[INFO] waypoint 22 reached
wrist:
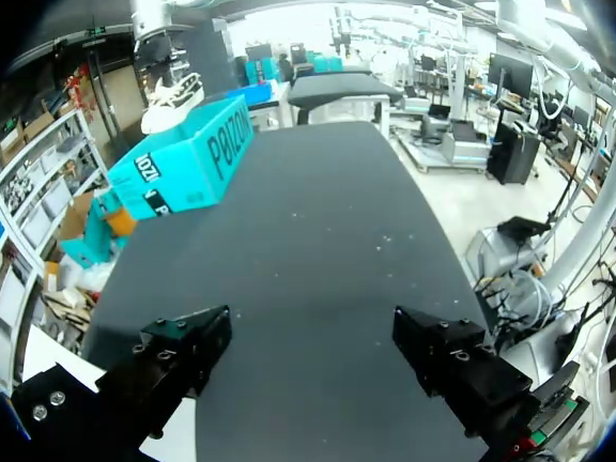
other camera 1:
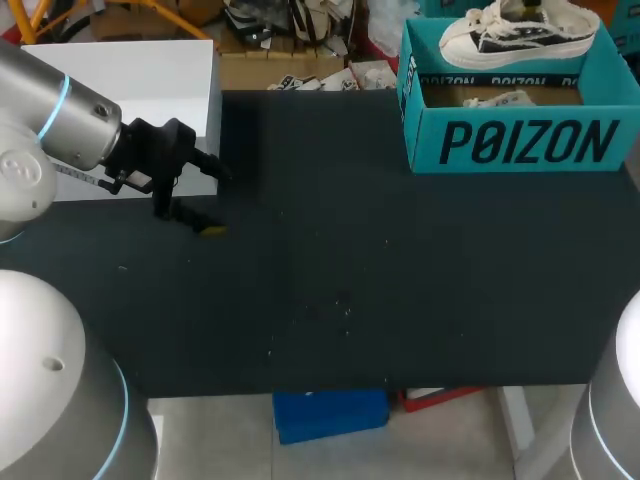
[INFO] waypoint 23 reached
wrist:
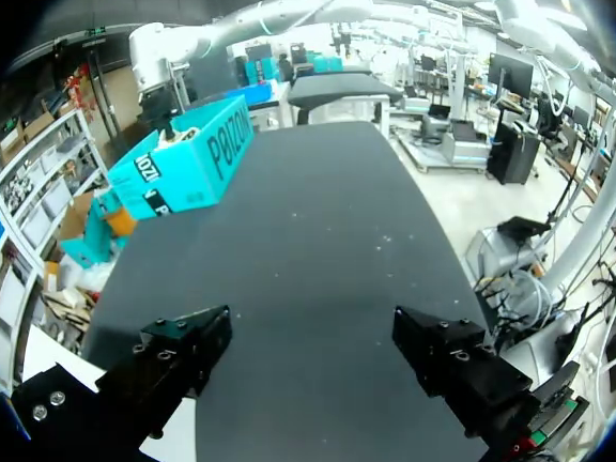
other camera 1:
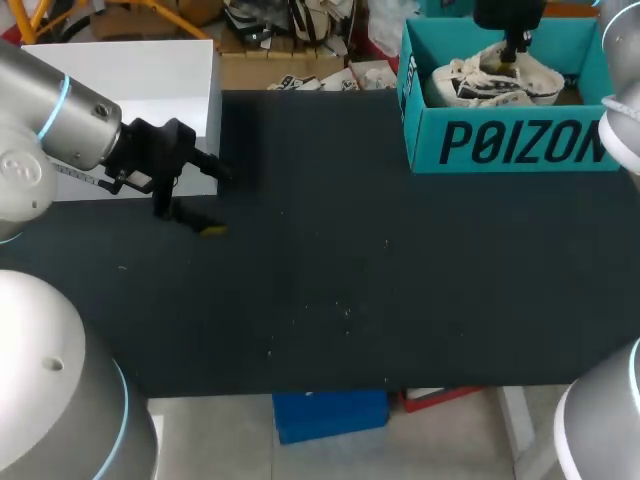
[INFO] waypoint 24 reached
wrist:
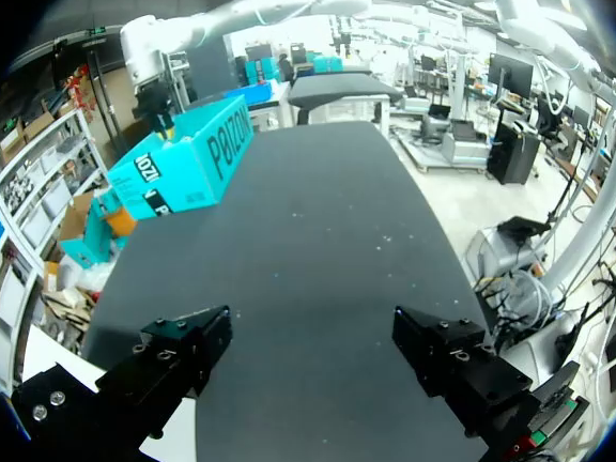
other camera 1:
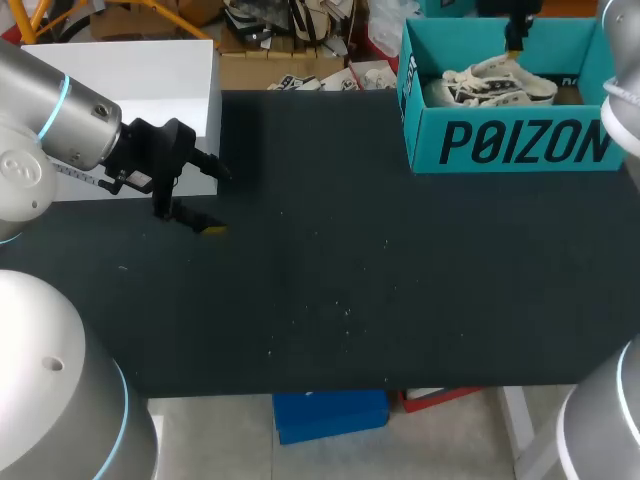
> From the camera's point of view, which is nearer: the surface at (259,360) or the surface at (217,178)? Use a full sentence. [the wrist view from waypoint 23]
For the surface at (259,360) versus the surface at (217,178), closer to the camera is the surface at (259,360).
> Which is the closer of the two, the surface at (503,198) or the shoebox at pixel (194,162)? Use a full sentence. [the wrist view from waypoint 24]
Of the surface at (503,198) and the shoebox at pixel (194,162), the lower depth value goes to the shoebox at pixel (194,162).
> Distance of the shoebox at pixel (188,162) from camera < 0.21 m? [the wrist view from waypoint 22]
No.
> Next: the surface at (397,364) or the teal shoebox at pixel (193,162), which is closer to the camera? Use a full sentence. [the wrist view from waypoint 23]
For the surface at (397,364) versus the teal shoebox at pixel (193,162), closer to the camera is the surface at (397,364).
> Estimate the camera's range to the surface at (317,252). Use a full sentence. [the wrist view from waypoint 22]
The surface at (317,252) appears at a camera distance of 0.334 m.
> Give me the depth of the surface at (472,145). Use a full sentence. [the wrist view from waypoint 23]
Measured from the camera, the surface at (472,145) is 1.472 m away.
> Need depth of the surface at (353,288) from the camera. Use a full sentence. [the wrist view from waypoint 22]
The surface at (353,288) is at a depth of 0.284 m.
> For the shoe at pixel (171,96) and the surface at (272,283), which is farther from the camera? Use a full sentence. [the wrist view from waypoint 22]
Ranking the shoe at pixel (171,96) and the surface at (272,283) by depth, the farther comes out as the shoe at pixel (171,96).
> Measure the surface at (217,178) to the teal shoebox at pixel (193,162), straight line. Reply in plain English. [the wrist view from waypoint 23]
Straight-line distance, the surface at (217,178) to the teal shoebox at pixel (193,162): 0.082 m.
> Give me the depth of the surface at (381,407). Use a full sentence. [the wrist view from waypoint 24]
From where the picture was taken, the surface at (381,407) is about 0.173 m away.
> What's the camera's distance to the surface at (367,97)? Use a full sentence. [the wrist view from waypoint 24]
The surface at (367,97) sits 1.143 m from the camera.
